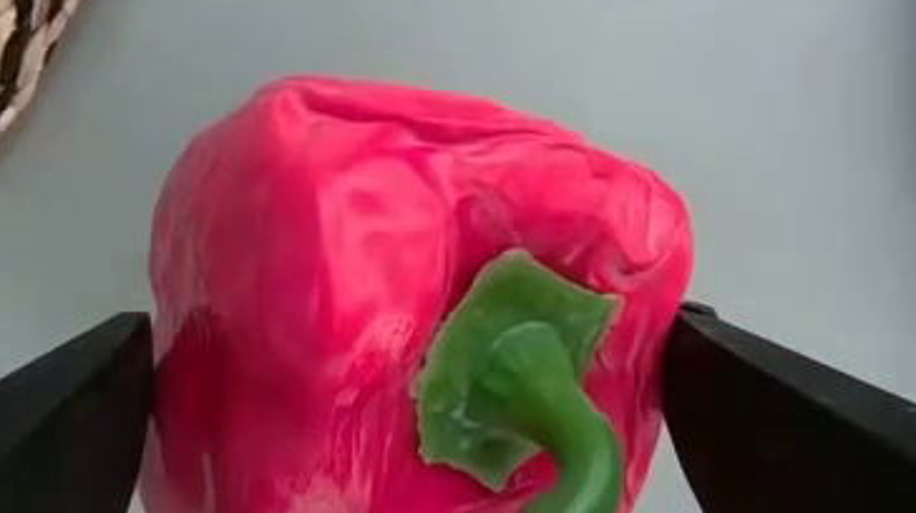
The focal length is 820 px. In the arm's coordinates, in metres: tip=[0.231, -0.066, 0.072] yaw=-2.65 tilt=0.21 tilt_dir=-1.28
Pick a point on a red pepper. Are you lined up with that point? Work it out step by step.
Red pepper: at (403, 373)
Going straight down, the gripper lands at: (426, 354)
Offset right in the picture ≈ -0.005 m
Offset up in the picture ≈ 0.005 m (measured in the arm's xy plane; from this camera angle, the point appears below the landing spot)
Picture right, in the arm's axes = (cos(yaw), sin(yaw)) = (cos(-2.65), sin(-2.65)) = (-0.882, -0.472)
Picture up, in the arm's axes = (-sin(yaw), cos(yaw)) = (0.472, -0.882)
Move = offset right × picture right + offset up × picture up = -0.005 × (-0.882, -0.472) + 0.005 × (0.472, -0.882) = (0.007, -0.002) m
Target = tip + move = (0.231, -0.066) + (0.007, -0.002) = (0.238, -0.068) m
Distance to move = √(0.007² + (-0.002)²) = 0.007 m
Lined up (within 0.02 m)? 0.007 < 0.02, so yes
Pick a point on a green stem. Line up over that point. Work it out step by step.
Green stem: at (529, 386)
Going straight down, the gripper lands at: (426, 354)
Offset right in the picture ≈ 0.009 m
Offset up in the picture ≈ 0.003 m
Picture right, in the arm's axes = (cos(yaw), sin(yaw)) = (cos(-2.65), sin(-2.65)) = (-0.882, -0.472)
Picture up, in the arm's axes = (-sin(yaw), cos(yaw)) = (0.472, -0.882)
Move = offset right × picture right + offset up × picture up = 0.009 × (-0.882, -0.472) + 0.003 × (0.472, -0.882) = (-0.007, -0.007) m
Target = tip + move = (0.231, -0.066) + (-0.007, -0.007) = (0.224, -0.073) m
Distance to move = √((-0.007)² + (-0.007)²) = 0.010 m
Lined up before the move (within 0.02 m)? 0.010 < 0.02, so yes
